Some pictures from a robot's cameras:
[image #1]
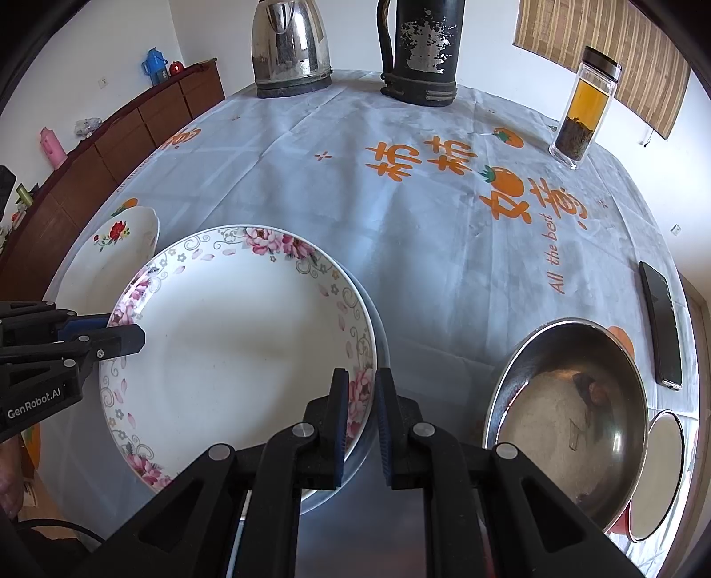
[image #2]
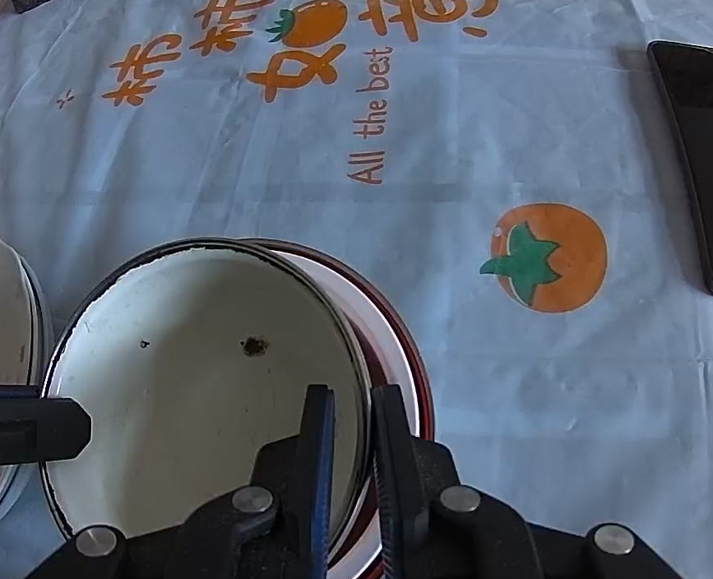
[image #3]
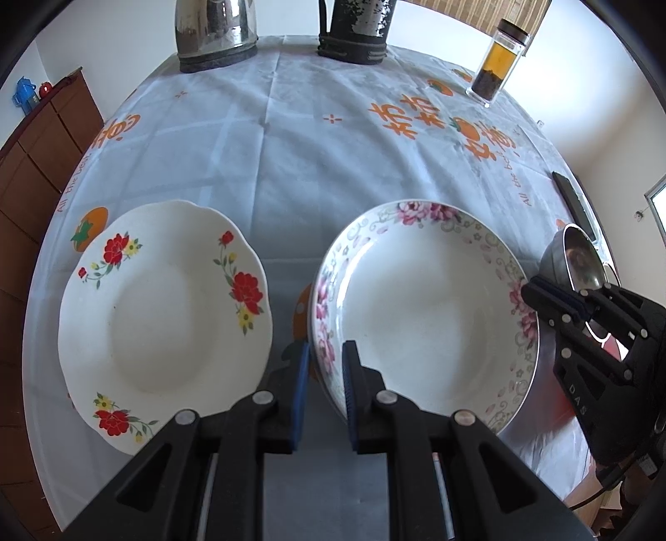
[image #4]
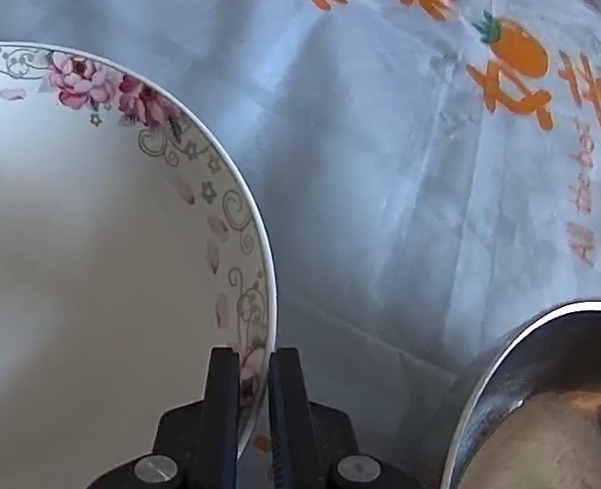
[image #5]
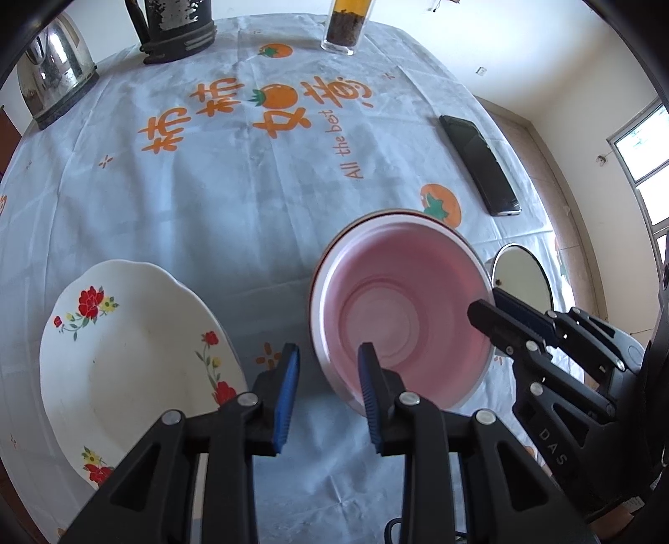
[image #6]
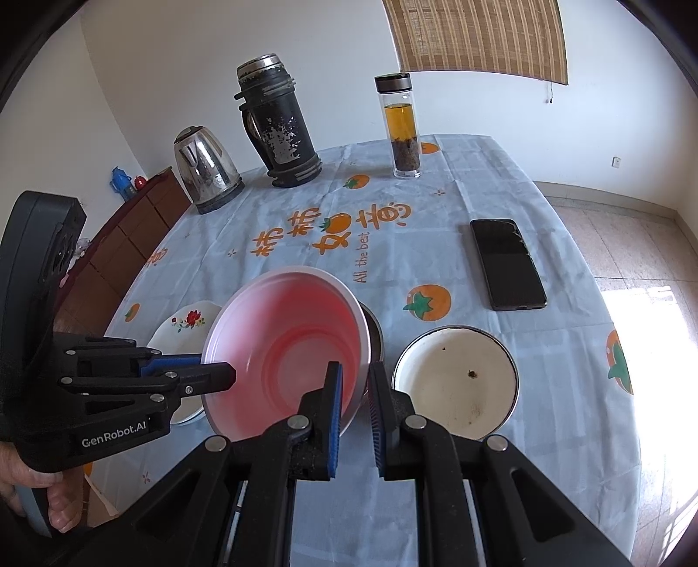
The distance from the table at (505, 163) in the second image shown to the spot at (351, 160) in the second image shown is 7.6 centimetres.
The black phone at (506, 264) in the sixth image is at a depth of 30.1 centimetres.
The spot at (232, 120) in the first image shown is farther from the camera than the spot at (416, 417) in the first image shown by 27.0 centimetres.
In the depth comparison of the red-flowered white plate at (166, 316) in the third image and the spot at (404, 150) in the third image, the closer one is the red-flowered white plate at (166, 316) in the third image.
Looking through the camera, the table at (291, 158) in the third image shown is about 21.8 centimetres away.
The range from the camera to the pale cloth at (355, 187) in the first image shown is 24.3 centimetres.
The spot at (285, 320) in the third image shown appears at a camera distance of 16.7 centimetres.
